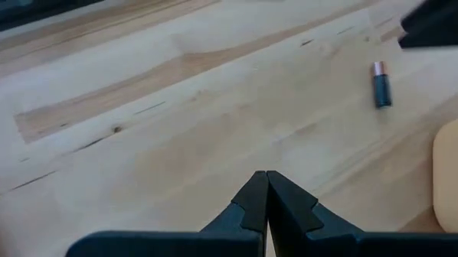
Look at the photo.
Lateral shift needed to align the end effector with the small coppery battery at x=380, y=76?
The horizontal offset in the image from the tool tip to the small coppery battery at x=380, y=76 is 13.2 centimeters right.
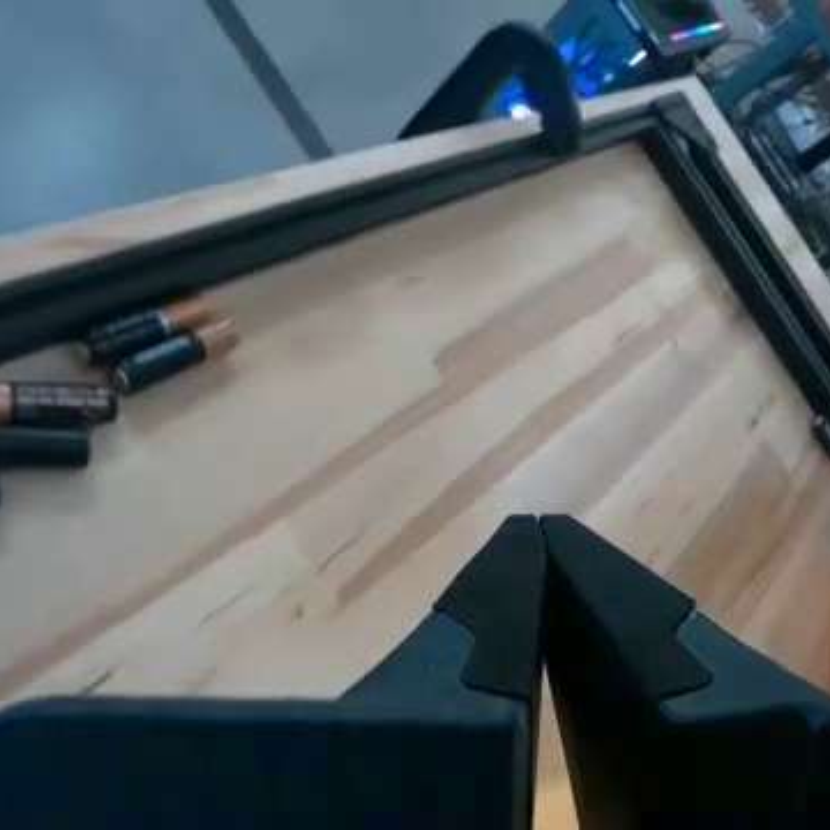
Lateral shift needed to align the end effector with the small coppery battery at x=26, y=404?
The horizontal offset in the image from the tool tip to the small coppery battery at x=26, y=404 is 15.9 centimeters left.
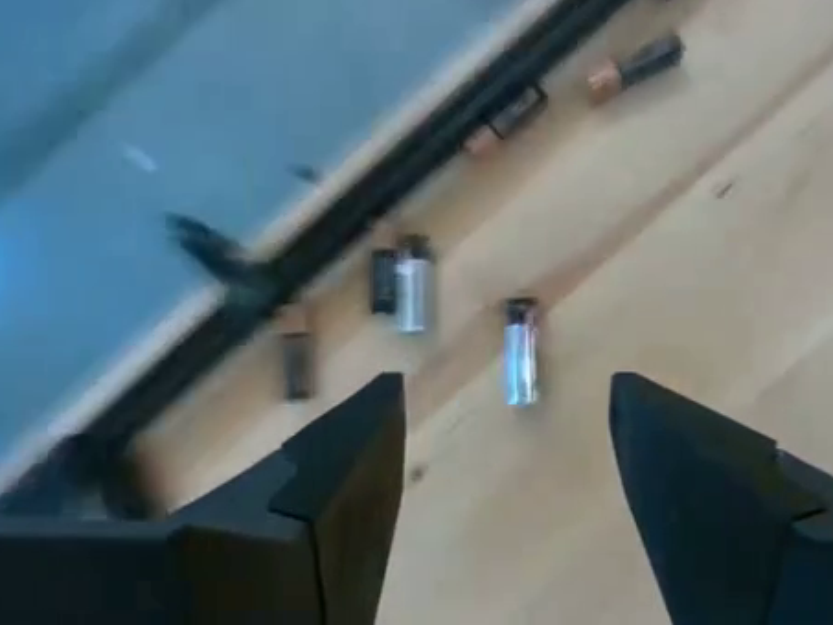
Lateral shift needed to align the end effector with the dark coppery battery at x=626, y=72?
The horizontal offset in the image from the tool tip to the dark coppery battery at x=626, y=72 is 6.9 centimeters right.
